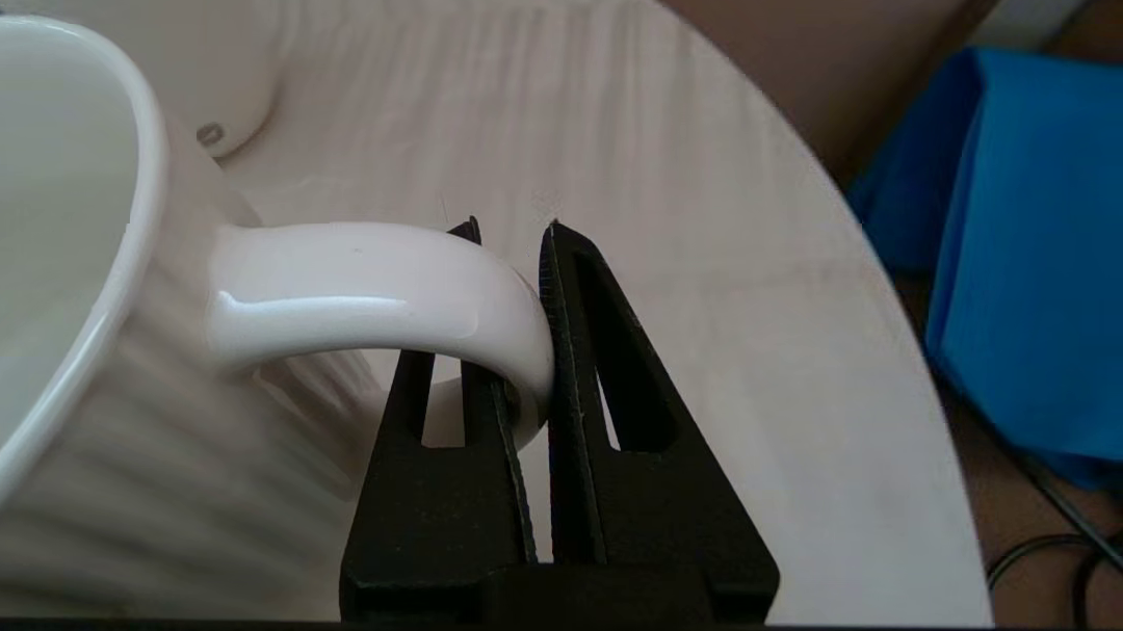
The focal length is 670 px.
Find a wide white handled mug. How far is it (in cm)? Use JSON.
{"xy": [26, 188], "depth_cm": 11.7}
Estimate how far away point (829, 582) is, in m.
0.165
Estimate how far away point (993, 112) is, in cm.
40.4
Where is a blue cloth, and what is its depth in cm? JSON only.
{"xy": [991, 190], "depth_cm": 40.3}
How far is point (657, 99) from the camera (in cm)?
26.4
